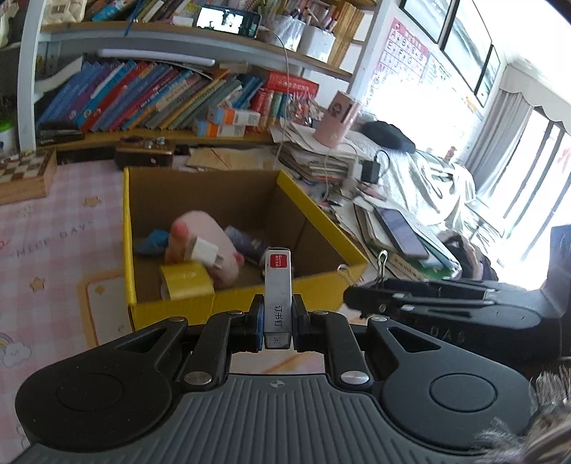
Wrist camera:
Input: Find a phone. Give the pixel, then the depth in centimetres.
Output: (402, 232), 51.5 centimeters
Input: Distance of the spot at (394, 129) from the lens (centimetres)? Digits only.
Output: 130.2
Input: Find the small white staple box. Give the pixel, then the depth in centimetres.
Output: (277, 293), 12.3 centimeters
